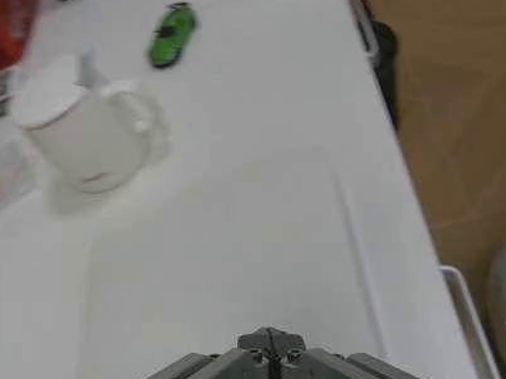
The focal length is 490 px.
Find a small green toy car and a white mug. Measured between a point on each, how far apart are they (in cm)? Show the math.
Small green toy car: pixel (169, 30), depth ≈ 53.9 cm
White mug: pixel (85, 135), depth ≈ 41.0 cm
Gap across the image ≈ 14.9 cm
Depth gap = 53.9 - 41.0 = 12.9 cm
Straight-line distance = √(gap across the image² + depth gap²) = √(14.9² + 12.9²) = 19.7 cm
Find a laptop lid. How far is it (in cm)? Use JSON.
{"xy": [219, 260], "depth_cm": 37.2}
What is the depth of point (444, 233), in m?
1.150
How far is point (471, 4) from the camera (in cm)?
152.4
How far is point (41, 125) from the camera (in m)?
0.392
